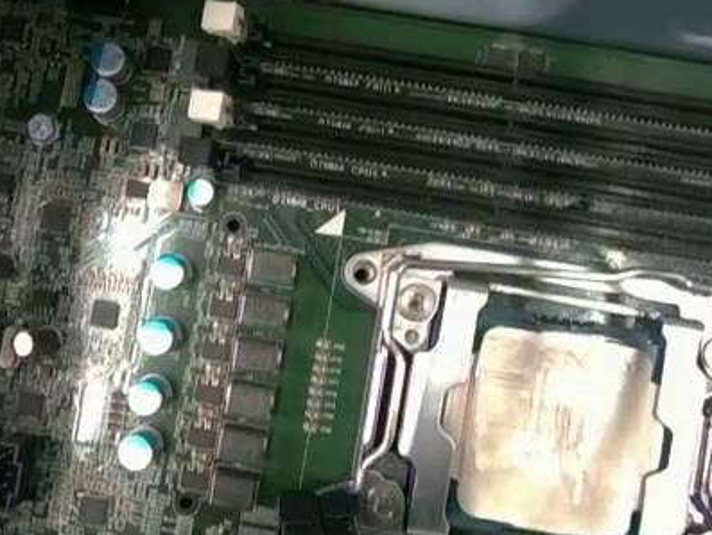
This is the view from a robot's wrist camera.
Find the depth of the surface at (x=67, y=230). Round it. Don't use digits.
sixteen centimetres
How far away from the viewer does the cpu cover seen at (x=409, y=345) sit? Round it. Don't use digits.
seventeen centimetres
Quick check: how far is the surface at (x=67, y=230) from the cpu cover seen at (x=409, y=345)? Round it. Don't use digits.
nine centimetres
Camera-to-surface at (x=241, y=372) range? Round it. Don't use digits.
seventeen centimetres
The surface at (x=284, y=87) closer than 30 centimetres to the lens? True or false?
true
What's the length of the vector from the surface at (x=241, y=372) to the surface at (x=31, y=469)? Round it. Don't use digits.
five centimetres
